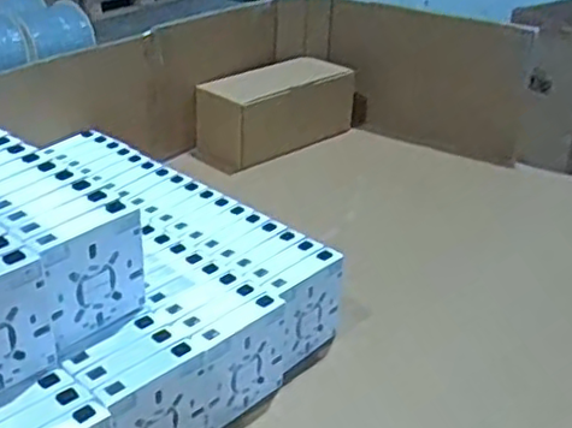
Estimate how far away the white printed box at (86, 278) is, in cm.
54.2
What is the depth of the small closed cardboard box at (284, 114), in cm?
105.4
